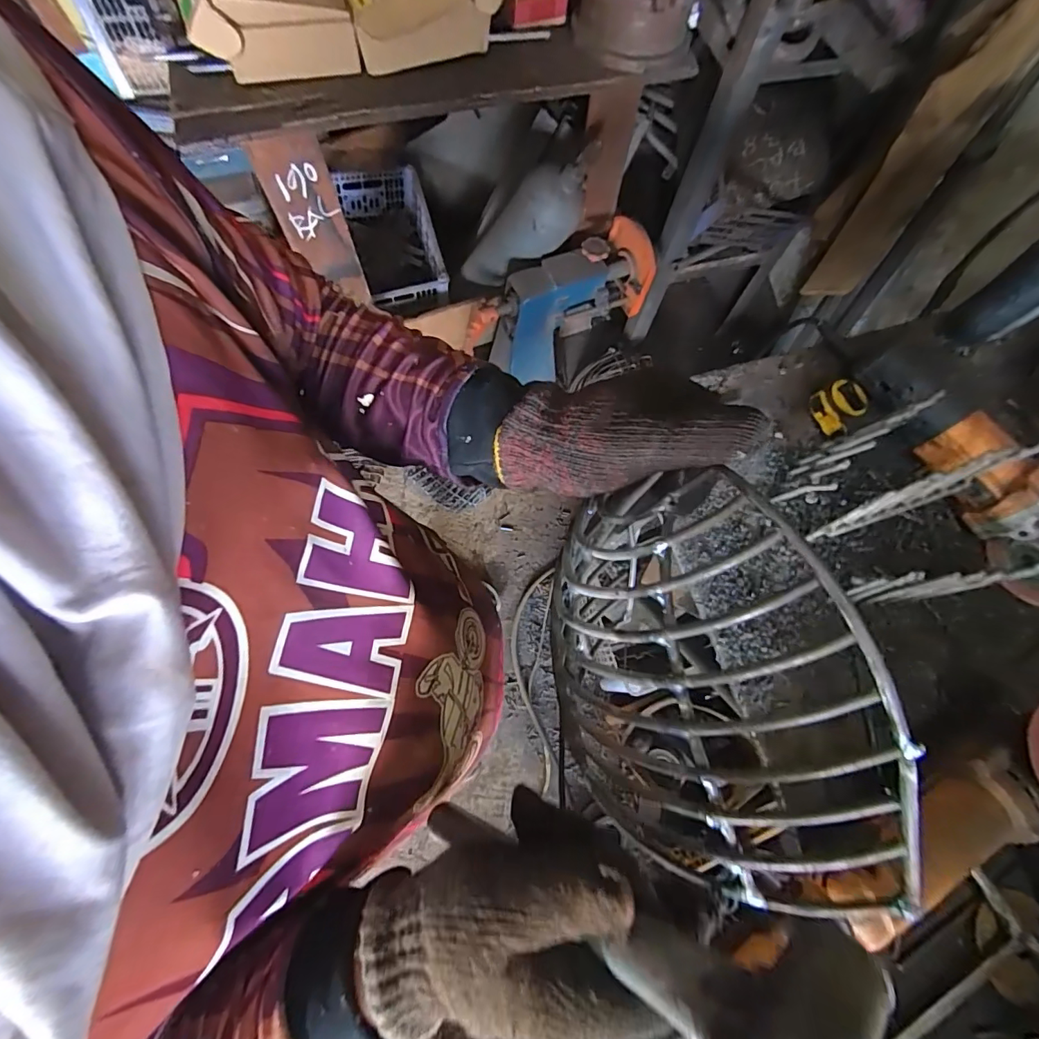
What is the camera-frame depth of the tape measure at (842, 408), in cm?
51.0
